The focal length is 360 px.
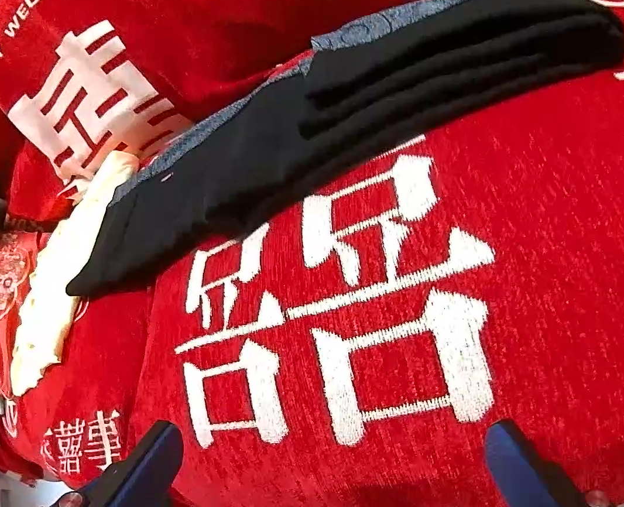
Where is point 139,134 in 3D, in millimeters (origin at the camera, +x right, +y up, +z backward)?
(-301, 221, -560)

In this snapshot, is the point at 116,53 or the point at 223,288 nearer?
the point at 223,288

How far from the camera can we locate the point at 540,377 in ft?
0.391

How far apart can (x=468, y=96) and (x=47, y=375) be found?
56.6 cm

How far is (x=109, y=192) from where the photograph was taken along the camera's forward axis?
0.517m

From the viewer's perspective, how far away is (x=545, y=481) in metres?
0.059

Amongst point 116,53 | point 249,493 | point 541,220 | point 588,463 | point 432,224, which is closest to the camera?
point 588,463

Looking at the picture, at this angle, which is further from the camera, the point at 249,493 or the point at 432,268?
the point at 249,493

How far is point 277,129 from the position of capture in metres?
0.275

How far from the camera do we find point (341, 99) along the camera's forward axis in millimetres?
209

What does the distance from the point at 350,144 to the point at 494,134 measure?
0.085 metres

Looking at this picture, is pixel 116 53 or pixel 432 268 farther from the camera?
pixel 116 53

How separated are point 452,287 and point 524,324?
0.121 feet

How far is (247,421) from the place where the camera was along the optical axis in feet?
0.631

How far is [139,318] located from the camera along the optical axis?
333 millimetres

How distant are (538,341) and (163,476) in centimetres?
14.7

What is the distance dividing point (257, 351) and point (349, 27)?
277 mm

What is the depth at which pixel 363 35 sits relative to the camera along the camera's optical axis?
260 mm

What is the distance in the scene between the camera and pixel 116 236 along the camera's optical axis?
389 mm

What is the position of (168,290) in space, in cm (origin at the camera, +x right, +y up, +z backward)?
(-12.3, -2.8, -29.2)

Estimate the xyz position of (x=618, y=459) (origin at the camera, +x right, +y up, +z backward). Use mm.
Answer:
(130, -79, -91)

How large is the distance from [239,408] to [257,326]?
51 mm

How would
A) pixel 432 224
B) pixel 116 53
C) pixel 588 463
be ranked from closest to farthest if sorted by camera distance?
pixel 588 463, pixel 432 224, pixel 116 53
